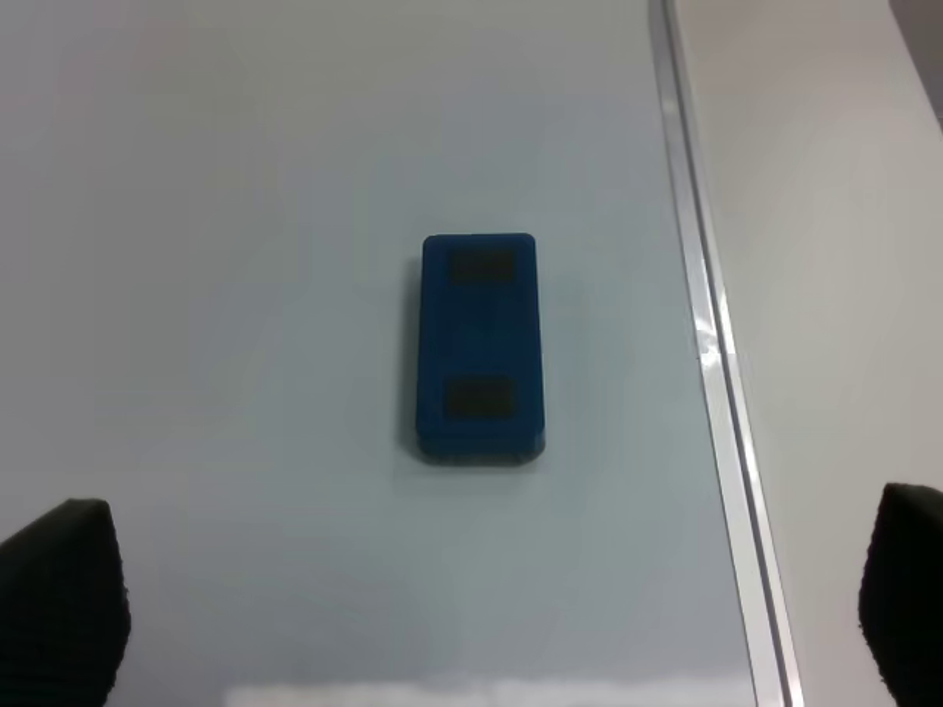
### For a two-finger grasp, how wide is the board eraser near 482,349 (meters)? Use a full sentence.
The estimated width of the board eraser near 482,349 is 0.053 m.

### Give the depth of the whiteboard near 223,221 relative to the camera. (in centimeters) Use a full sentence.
Along the camera's viewing axis, the whiteboard near 223,221 is 47.5 cm out.

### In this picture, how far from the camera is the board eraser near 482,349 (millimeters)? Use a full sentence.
The board eraser near 482,349 has a depth from the camera of 383 mm.

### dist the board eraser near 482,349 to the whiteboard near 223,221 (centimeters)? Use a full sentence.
Measured point to point, the board eraser near 482,349 and the whiteboard near 223,221 are 17.9 cm apart.

